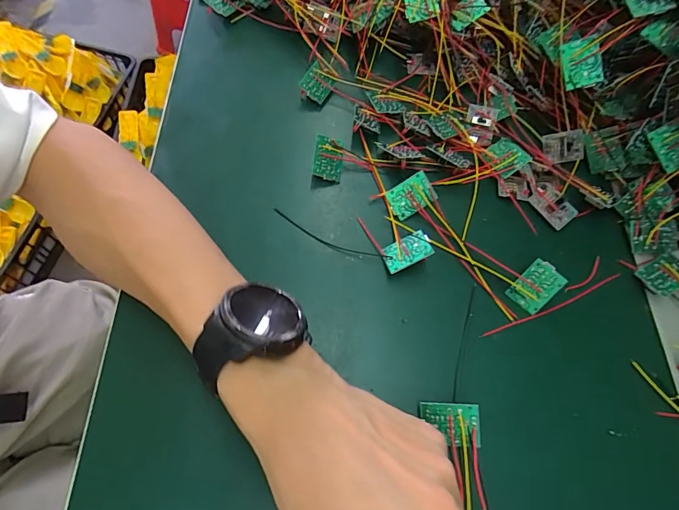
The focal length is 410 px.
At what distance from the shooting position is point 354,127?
1.165 feet

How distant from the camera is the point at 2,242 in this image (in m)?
0.923

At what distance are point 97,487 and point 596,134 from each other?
45.7cm

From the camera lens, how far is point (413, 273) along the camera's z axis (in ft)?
1.032

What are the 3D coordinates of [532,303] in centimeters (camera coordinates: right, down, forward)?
(14.4, 3.6, 30.5)

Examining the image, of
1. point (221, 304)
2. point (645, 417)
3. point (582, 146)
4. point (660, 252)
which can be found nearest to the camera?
point (221, 304)

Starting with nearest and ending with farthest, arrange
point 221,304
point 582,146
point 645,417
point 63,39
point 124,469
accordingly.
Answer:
point 221,304 → point 124,469 → point 645,417 → point 582,146 → point 63,39

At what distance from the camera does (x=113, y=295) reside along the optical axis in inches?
18.69

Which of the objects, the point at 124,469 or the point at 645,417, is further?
the point at 645,417

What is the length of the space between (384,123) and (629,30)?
0.192 m

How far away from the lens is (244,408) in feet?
0.662

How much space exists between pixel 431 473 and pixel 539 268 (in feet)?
0.580

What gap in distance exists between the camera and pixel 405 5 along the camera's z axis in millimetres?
369

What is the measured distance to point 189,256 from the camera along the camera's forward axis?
240 millimetres

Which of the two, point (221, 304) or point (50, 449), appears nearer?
point (221, 304)

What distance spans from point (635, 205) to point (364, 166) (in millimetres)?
228

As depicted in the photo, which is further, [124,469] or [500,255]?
[500,255]

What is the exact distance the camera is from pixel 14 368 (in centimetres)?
36.9

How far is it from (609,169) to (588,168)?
0.052 ft

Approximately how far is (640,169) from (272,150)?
31.6 centimetres

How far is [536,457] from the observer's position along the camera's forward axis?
315 millimetres

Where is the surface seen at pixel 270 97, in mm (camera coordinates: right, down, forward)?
(-64, -146, 379)

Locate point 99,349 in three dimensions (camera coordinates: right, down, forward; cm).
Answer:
(-23.5, 9.2, 40.1)
